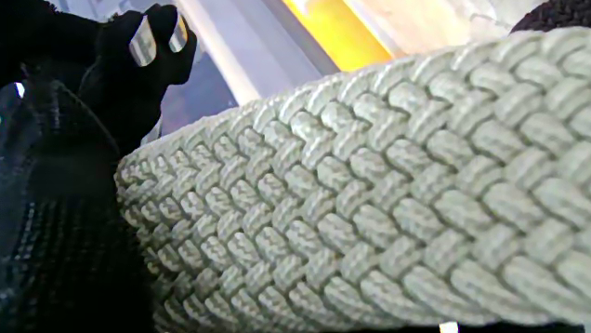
Q1. For this image, determine the depth of the weave located at (468,189).
(A) 12 cm
(B) 6 cm
A1. B

Q2. For this image, determine the depth of the spot at (500,34).
(A) 67 cm
(B) 32 cm
(C) 15 cm
A2. B

Q3. For this image, determine the depth of the spot at (133,102).
(A) 48 cm
(B) 88 cm
(C) 15 cm
(D) 27 cm
A3. C

Q4. For this image, determine the depth of the spot at (334,209).
(A) 12 cm
(B) 37 cm
(C) 7 cm
(D) 21 cm
A4. C

Q5. For this image, determine the depth of the spot at (311,58).
(A) 59 cm
(B) 103 cm
(C) 180 cm
A5. A

